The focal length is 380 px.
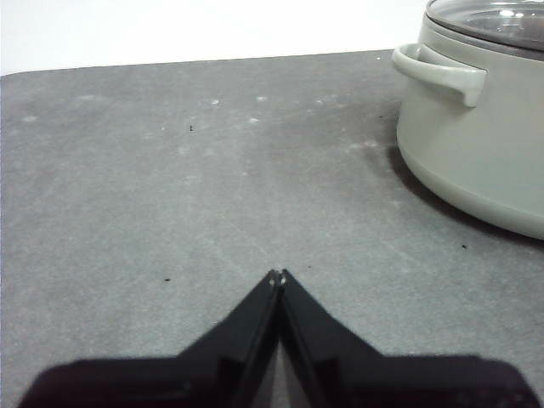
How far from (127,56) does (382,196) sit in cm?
56.0

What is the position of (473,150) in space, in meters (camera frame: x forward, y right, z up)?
(0.273, 0.138, 0.038)

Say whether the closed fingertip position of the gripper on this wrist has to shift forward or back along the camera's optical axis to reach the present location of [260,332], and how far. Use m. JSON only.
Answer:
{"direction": "back", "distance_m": 0.035}

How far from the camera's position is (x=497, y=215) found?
281 mm

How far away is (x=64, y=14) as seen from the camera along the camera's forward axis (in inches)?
25.14

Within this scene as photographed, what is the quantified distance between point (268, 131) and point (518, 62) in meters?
0.281

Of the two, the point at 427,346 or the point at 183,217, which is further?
the point at 183,217

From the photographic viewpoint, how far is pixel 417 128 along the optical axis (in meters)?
0.319

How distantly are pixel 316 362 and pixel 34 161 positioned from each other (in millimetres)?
440

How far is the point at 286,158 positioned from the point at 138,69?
0.408 metres

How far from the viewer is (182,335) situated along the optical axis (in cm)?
23.9

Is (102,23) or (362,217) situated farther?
(102,23)

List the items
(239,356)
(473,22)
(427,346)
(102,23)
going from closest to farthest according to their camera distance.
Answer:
(239,356), (427,346), (473,22), (102,23)

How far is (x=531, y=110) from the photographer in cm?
23.6

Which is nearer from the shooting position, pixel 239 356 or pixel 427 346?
pixel 239 356

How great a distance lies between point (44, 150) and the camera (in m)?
0.433

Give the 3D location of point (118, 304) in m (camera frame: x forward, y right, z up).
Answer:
(0.259, -0.107, -0.067)

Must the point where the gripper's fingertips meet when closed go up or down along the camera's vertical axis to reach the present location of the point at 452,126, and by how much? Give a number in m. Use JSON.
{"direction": "up", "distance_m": 0.086}

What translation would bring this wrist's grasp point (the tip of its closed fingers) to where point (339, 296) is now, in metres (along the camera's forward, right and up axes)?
(0.138, 0.040, -0.032)

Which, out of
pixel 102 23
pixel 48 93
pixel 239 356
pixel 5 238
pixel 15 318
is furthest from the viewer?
pixel 102 23

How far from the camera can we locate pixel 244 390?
73 millimetres

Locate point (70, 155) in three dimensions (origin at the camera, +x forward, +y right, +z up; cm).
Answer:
(42.4, -22.7, 5.4)

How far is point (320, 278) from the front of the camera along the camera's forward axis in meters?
0.274

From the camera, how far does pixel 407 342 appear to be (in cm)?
23.2

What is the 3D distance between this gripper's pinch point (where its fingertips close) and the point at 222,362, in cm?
6.6

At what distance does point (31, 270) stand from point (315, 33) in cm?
61.8

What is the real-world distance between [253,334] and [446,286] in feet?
0.716
